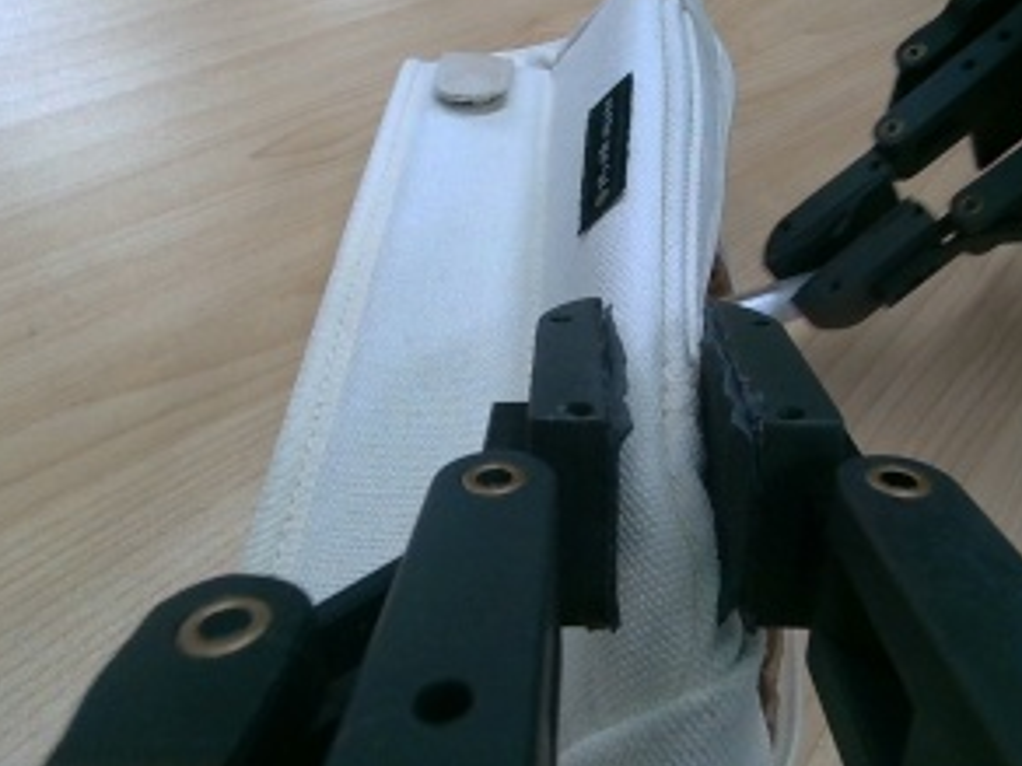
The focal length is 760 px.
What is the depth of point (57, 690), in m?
0.148
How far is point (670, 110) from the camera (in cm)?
16.4
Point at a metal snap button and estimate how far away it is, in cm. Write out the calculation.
Pixel: (470, 75)
Edge pixels: (435, 80), (509, 80)
Size in the image = 509 - 435 = 74 px
Actual size ~ 2.4 cm
Depth = focal length * actual size / size in the image = 760 * 2.4 / 74 = 24.6 cm
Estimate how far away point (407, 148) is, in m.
0.240
